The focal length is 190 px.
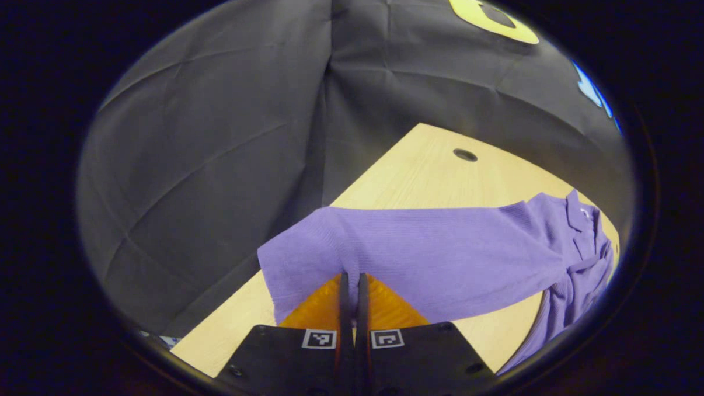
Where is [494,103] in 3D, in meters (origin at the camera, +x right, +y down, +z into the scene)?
(0.406, -0.311, 0.347)

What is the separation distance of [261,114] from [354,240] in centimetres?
53.8

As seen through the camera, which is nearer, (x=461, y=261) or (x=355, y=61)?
(x=461, y=261)

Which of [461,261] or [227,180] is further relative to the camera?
[227,180]

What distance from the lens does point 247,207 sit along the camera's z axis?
0.571 m

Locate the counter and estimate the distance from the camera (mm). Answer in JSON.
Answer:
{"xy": [424, 166], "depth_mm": 310}

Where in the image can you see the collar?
(578, 209)

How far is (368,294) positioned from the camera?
109 mm

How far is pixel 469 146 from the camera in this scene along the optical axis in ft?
1.349

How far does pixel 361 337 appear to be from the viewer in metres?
0.064

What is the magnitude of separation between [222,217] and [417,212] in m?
0.567

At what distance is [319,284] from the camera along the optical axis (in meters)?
0.133

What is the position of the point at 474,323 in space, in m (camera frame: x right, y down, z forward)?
(0.109, 0.125, 0.100)

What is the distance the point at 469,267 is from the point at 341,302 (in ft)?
0.435

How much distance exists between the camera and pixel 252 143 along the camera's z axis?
499 millimetres

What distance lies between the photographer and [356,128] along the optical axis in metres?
0.714

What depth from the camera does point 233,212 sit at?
0.526 m

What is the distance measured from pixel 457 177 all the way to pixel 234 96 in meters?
0.585
